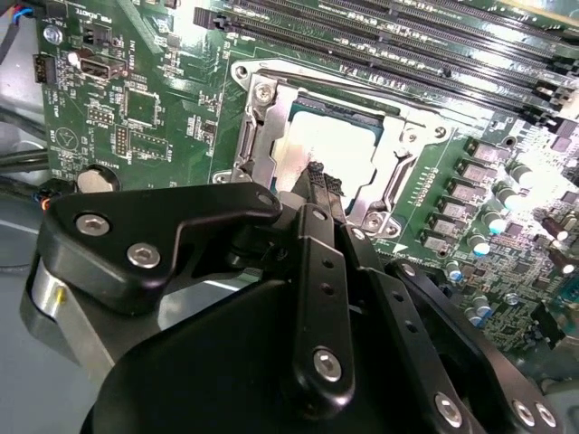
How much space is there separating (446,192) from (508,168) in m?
0.029

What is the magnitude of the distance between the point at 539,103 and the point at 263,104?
117mm

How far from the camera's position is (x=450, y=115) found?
15.9 cm

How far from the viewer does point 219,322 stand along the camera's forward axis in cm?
7.1

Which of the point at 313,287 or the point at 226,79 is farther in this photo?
the point at 226,79

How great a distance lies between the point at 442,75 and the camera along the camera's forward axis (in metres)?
0.150

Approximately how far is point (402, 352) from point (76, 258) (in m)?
0.068

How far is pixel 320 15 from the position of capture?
143mm

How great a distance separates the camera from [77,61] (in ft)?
0.506

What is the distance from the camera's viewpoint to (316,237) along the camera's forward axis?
0.106m

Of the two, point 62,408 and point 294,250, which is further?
point 62,408

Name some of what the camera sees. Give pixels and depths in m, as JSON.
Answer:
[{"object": "cpu", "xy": [348, 146], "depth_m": 0.164}]

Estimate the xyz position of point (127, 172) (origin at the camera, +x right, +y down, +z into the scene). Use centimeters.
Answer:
(-8.7, -2.3, 19.3)

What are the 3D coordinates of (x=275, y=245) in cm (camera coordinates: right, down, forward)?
(-0.4, 0.9, 11.2)

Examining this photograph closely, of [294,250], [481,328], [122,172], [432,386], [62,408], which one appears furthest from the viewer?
[481,328]

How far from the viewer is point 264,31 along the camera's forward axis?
0.149 meters

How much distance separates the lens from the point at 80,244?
0.226 feet

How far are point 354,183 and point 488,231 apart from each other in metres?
0.077
